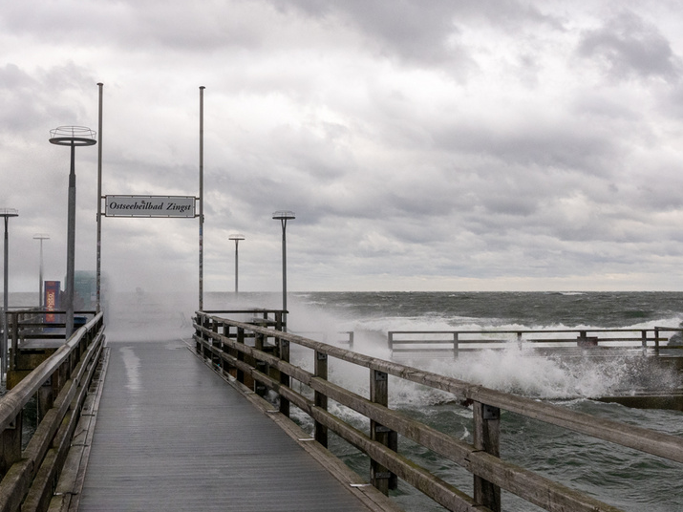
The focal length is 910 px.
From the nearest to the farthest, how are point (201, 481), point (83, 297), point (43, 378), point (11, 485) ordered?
point (11, 485)
point (43, 378)
point (201, 481)
point (83, 297)

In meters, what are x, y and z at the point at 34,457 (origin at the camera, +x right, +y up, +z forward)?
(-1.91, -1.25, 5.60)

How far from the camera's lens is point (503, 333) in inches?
1226

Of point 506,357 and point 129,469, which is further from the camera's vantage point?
point 506,357

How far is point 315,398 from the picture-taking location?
31.9 feet

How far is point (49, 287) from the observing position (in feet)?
152

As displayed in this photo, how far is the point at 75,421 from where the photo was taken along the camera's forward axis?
1044cm

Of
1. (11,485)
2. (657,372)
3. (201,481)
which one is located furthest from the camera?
(657,372)

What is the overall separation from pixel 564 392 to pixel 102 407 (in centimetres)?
1779

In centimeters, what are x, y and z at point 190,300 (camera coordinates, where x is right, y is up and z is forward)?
(-960, -281, 5740)

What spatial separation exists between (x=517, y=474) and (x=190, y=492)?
3.68 m

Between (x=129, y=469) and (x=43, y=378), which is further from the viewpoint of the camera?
(x=129, y=469)

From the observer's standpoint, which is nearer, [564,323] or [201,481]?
[201,481]

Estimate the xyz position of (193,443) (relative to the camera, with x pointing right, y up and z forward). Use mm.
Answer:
(-1600, -2014, 9780)

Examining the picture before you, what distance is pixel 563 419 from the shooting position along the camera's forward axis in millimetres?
4321

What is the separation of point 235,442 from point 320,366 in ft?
4.63

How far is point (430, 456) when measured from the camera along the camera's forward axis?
1629 centimetres

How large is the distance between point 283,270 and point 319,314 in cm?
2366

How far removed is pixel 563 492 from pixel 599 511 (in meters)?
0.35

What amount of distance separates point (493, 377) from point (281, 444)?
63.9 feet

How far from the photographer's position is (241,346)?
15.3 meters

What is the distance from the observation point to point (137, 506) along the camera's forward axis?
22.8ft

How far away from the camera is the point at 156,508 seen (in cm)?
690
